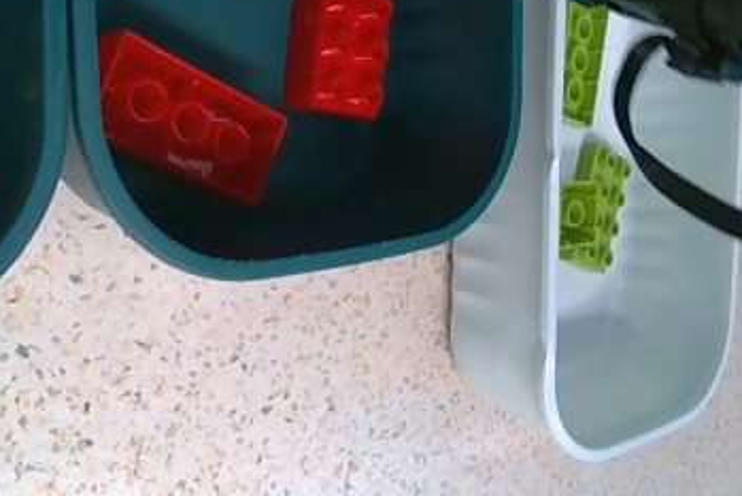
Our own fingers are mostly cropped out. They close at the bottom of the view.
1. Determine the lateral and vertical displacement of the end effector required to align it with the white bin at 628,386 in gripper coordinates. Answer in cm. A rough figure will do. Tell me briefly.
Shift 12 cm right and 21 cm down.
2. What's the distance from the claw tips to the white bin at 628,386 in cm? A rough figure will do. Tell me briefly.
35 cm, roughly.
